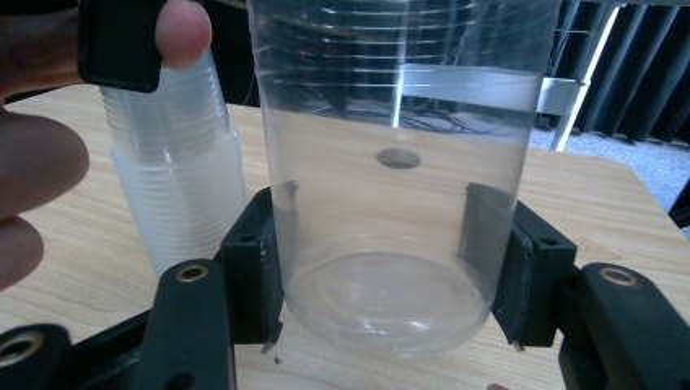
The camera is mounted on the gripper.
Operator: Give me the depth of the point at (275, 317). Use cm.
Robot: It's about 8.5 cm away.
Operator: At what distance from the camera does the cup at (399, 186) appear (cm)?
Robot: Depth: 7.1 cm.
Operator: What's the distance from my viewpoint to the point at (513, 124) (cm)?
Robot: Depth: 6.8 cm.
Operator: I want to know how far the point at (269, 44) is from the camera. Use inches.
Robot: Maybe 2.5 in.
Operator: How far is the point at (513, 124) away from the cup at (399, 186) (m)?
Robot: Somewhere around 0.025 m.
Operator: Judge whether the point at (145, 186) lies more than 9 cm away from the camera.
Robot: Yes.
